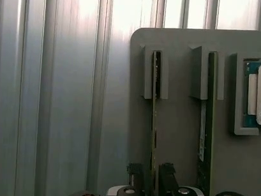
Please tell me the depth of pixel (4, 94) as seen from the camera.
[A] 0.54 meters
[B] 0.32 meters
[C] 0.19 meters
[C] 0.19 meters
In this picture, how far from the camera is pixel (90, 103)?
[A] 0.19 meters
[B] 0.10 meters
[A] 0.19 meters
need distance pixel (175, 8) to pixel (90, 103)
[A] 0.38 meters
[B] 0.19 meters
[C] 0.10 meters
[D] 0.76 meters
[C] 0.10 meters
Say how far pixel (4, 94) is from pixel (182, 178).
[A] 0.15 meters
[B] 0.10 meters
[C] 0.07 meters
[D] 0.22 meters
[A] 0.15 meters
What's the as-the-crow-flies distance from pixel (174, 30) to pixel (239, 4)? No need to be exact.
0.06 meters.
What depth does the camera see pixel (182, 178) at?
[A] 0.09 meters
[B] 0.19 meters
[B] 0.19 meters
